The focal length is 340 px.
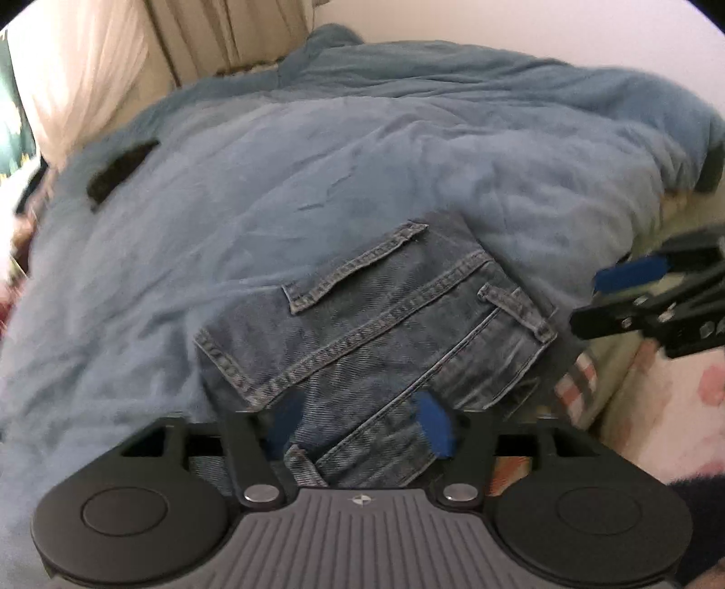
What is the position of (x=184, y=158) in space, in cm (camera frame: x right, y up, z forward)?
(-43.5, 38.4, 66.7)

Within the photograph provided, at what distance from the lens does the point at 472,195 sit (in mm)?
285

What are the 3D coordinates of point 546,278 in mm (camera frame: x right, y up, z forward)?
(147, 31, 245)

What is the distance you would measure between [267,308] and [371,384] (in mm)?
102

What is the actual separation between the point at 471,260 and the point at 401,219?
3.54 inches

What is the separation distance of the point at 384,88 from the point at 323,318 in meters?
0.945

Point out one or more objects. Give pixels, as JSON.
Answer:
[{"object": "white wall", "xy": [498, 22]}]

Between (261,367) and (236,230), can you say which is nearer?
(261,367)

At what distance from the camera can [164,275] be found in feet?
1.188

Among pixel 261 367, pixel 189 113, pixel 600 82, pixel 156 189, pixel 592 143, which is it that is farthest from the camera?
pixel 189 113

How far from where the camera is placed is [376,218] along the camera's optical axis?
0.988 ft

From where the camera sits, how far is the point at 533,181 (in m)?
0.283

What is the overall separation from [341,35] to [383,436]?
5.515 feet

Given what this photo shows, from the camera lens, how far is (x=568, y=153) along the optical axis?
301 mm

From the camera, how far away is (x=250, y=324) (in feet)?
0.780

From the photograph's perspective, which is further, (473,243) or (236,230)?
(236,230)

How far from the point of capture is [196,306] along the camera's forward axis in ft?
0.968

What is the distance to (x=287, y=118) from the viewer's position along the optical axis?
52.7cm
